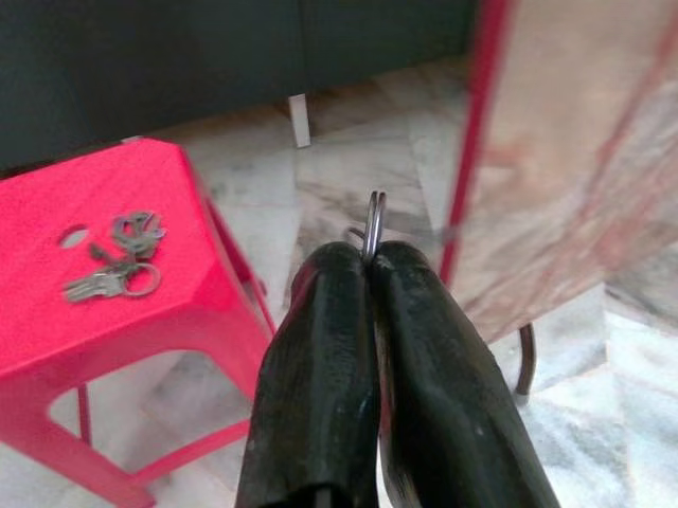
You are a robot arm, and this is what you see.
Operator: What is the depth value of the red stool at pixel (117, 264)? Round it.
Robot: 0.42 meters
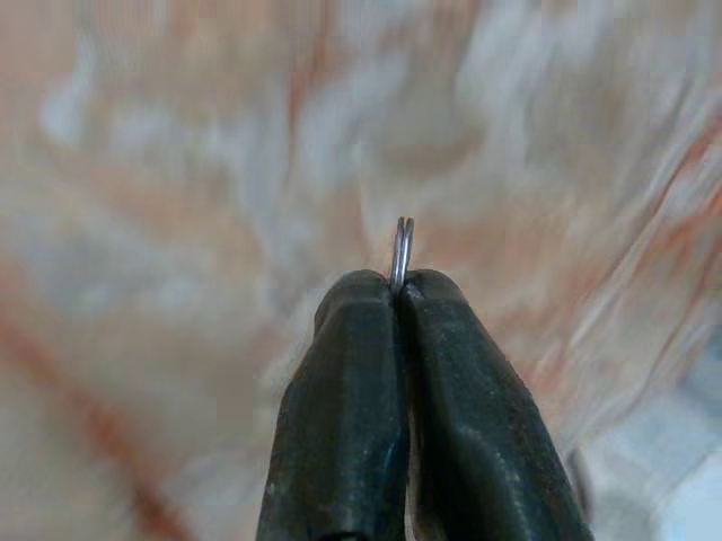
Operator: What is the depth value of the spot at pixel (606, 127)? Round it.
Robot: 0.28 meters
